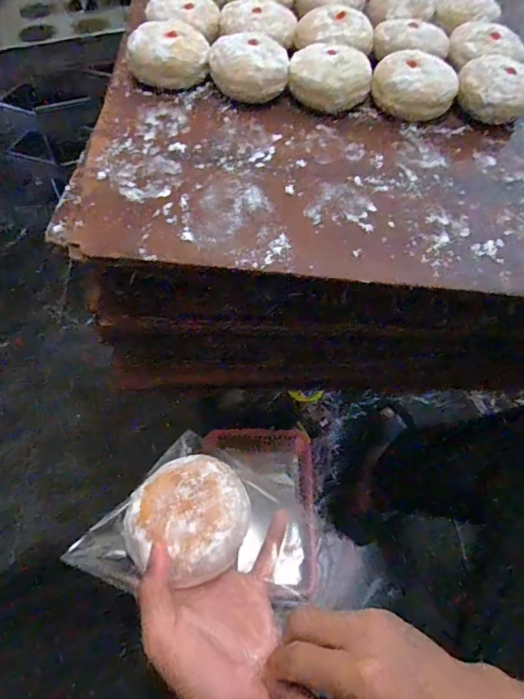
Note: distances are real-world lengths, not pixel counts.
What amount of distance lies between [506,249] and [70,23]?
123.6 cm

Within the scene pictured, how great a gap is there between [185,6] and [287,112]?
0.18m

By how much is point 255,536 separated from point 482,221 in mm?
617

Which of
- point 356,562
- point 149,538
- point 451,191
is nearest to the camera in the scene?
point 149,538

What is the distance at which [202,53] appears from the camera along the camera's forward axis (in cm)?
48.6

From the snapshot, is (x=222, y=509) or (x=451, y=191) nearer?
(x=222, y=509)

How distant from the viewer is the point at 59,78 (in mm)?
1187

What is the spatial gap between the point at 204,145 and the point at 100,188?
0.11m

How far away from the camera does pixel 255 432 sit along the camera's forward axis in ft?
2.80

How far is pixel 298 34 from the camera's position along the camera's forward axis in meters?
0.53

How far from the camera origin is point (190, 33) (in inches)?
19.52

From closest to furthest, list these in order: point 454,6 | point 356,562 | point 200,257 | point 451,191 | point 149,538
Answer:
point 149,538, point 200,257, point 451,191, point 454,6, point 356,562

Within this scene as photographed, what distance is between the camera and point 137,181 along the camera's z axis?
1.394 feet

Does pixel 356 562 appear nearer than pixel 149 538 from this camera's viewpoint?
No

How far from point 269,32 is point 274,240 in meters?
0.29

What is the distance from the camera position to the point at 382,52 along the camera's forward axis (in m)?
0.54

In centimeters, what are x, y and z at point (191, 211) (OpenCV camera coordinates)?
(-6.3, -12.4, 41.0)

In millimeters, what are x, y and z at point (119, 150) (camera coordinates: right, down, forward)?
(-138, -194, 445)

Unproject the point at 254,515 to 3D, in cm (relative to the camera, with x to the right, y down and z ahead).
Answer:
(-1.3, 29.5, 81.0)

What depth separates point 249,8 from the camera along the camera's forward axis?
524 millimetres

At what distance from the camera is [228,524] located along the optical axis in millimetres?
311

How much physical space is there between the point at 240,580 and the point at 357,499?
1.895 feet

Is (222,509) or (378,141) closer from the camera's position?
(222,509)
